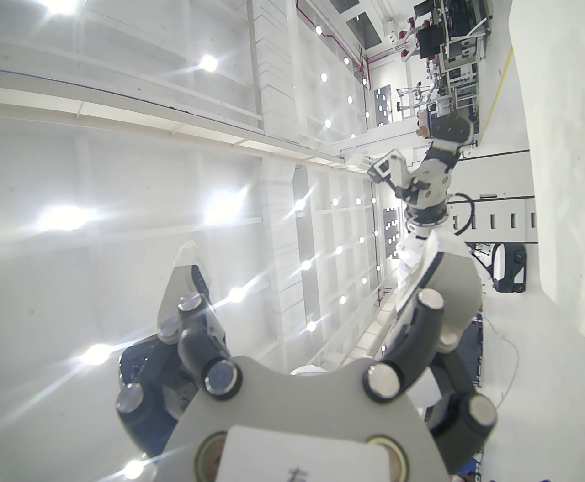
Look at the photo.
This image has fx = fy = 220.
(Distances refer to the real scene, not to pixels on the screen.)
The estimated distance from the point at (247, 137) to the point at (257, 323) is 316.5 cm.
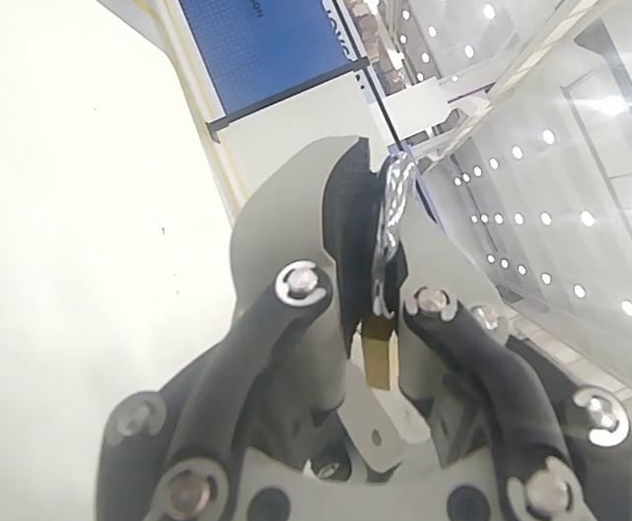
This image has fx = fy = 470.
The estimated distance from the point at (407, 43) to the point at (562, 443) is 689.6 cm.
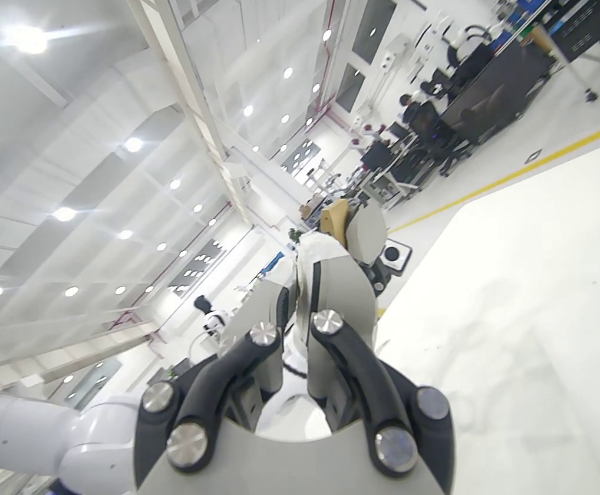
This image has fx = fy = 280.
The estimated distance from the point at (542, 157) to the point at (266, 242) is 457.2 cm.
